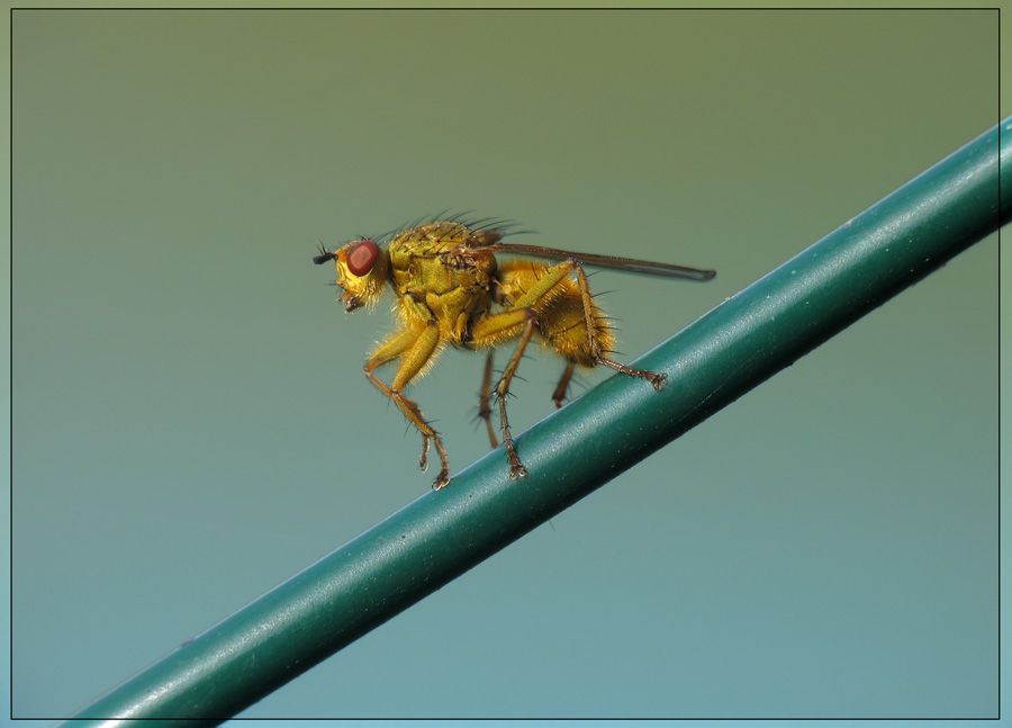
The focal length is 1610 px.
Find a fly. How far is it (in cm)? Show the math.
Pixel: (481, 311)
Edges: (343, 300), (711, 277)
Size in pixels = √((711 − 343)² + (300 − 277)²) = 369 px
Physical size ≈ 1.0 cm
Depth = focal length × physical size / size in pixels = 1610 × 1.0 / 369 = 4.4 cm
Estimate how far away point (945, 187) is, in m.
0.028
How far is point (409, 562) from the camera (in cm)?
3.0
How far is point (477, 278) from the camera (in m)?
0.044
